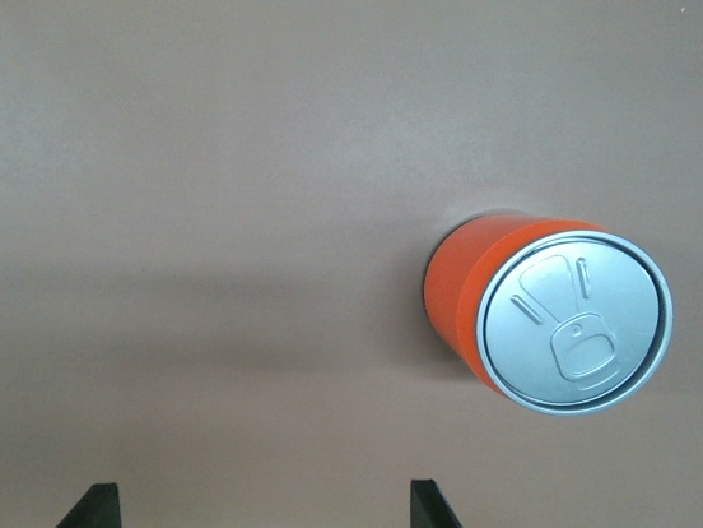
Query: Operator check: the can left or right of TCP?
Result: right
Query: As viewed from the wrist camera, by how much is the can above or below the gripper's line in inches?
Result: 1.2 up
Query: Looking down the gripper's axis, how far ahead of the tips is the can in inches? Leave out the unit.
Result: 10.2
